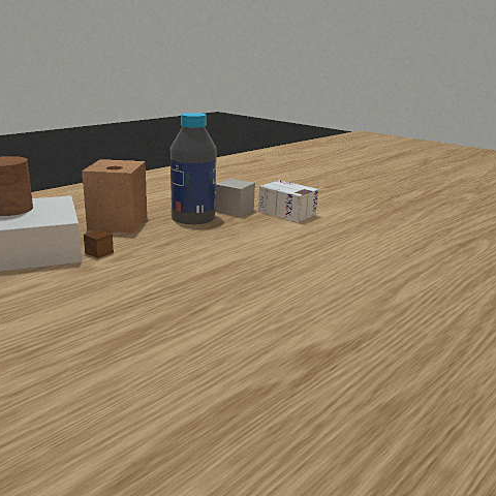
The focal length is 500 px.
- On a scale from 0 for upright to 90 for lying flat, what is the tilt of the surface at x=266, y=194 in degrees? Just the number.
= 0
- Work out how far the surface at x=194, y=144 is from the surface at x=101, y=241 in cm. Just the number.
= 16.4
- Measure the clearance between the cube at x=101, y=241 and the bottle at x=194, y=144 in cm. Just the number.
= 11.6
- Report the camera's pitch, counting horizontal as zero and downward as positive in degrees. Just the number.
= 22
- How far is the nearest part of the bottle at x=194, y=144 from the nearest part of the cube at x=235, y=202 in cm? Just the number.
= 0.8
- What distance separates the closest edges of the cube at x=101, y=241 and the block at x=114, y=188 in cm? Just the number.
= 4.9
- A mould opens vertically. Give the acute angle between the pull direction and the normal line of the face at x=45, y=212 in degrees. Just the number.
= 0
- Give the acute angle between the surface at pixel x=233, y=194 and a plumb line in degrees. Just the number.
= 0
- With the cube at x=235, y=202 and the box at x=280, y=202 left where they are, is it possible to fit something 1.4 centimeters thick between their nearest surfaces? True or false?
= false
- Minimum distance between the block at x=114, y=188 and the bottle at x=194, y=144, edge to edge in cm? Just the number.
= 3.1
